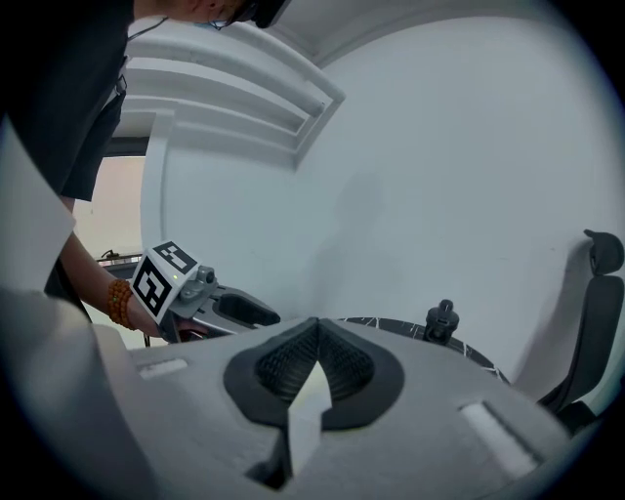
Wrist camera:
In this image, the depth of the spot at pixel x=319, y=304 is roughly 116.5 centimeters.
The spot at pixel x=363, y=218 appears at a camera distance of 83.3 centimeters.
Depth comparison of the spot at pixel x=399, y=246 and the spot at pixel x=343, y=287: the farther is the spot at pixel x=343, y=287.
